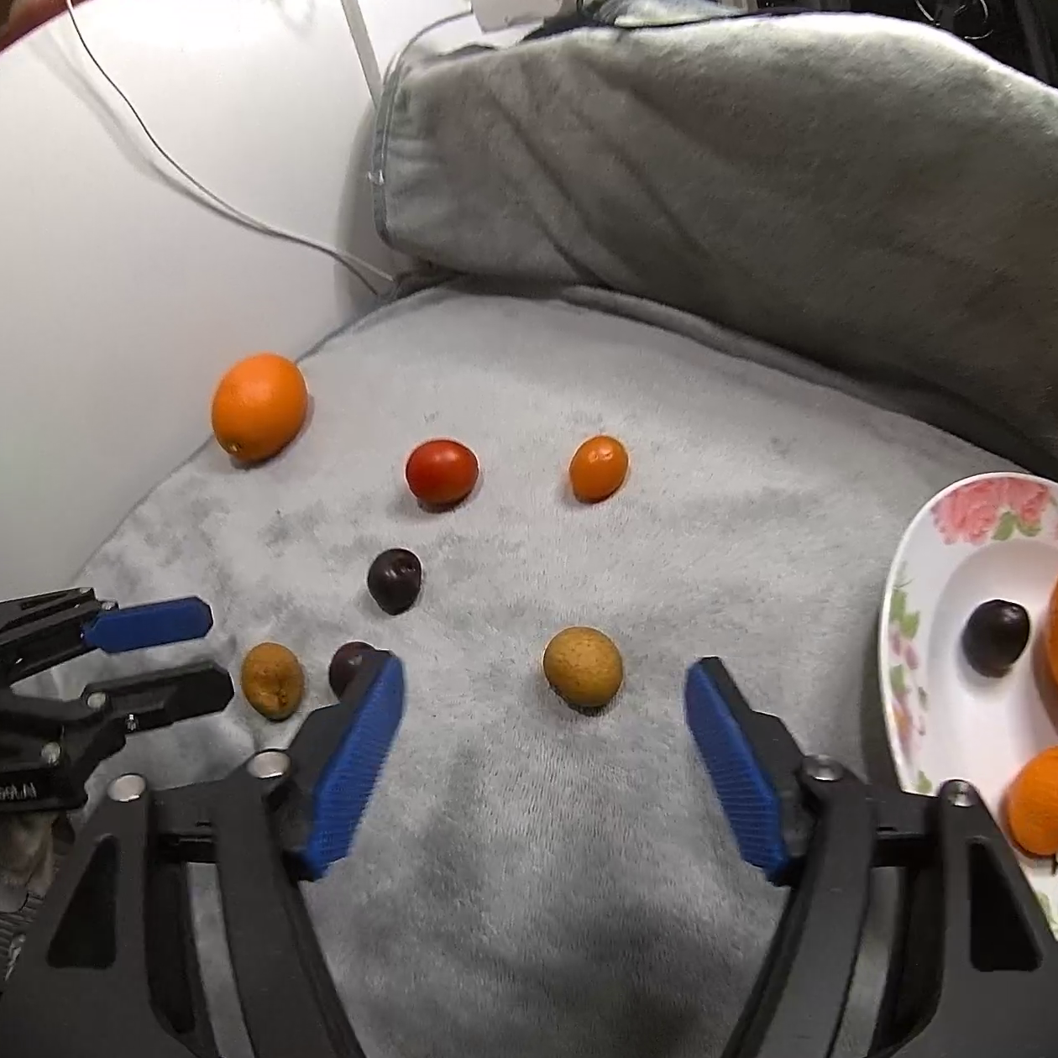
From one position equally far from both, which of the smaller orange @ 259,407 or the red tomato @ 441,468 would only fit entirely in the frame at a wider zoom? The smaller orange
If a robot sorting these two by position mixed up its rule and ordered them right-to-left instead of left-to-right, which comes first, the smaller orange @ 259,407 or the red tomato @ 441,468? The red tomato
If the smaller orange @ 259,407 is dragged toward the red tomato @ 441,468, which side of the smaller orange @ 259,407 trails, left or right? Left
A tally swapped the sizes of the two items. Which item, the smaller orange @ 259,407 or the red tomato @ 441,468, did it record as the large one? The red tomato
